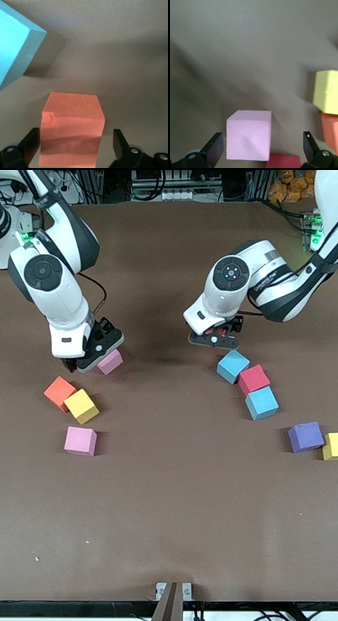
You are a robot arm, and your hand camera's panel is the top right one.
(1) What's the sideways correction so the jaws line up with the red block at column 283, row 161? Use centimetres. Return JSON. Count right as positive.
Solution: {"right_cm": 3.1}
(2) I need to line up with the pink block at column 249, row 134. How far sideways? Use centimetres. Return JSON. Use signs: + is right.
Solution: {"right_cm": -2.1}
(3) please estimate depth for the red block at column 283, row 161
Use centimetres. Return JSON.
Solution: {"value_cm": 23.1}
(4) In the gripper frame, how far must I translate up or down so I'm aligned with the pink block at column 249, row 134? Use centimetres. Return JSON. Positive means up.
Solution: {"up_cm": -1.2}
